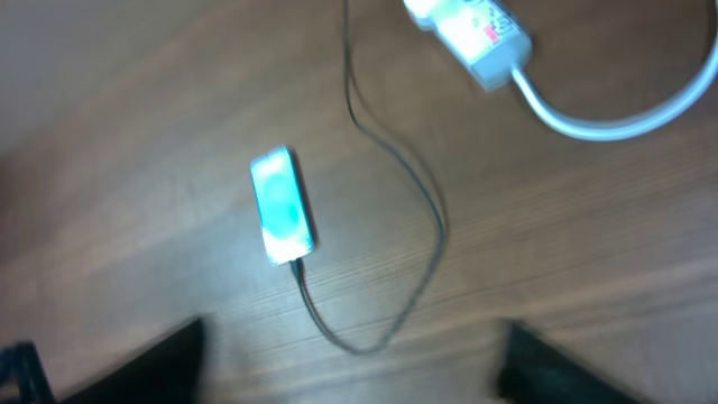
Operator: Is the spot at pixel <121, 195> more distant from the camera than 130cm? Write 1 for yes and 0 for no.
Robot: 0
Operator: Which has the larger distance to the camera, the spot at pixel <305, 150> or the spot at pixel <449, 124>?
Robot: The spot at pixel <305, 150>.
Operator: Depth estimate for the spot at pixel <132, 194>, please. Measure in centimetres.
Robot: About 63.0cm.
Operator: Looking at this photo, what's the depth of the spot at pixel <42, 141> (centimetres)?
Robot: About 78.9cm.
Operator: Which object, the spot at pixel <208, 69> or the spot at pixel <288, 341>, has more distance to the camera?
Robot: The spot at pixel <208, 69>.
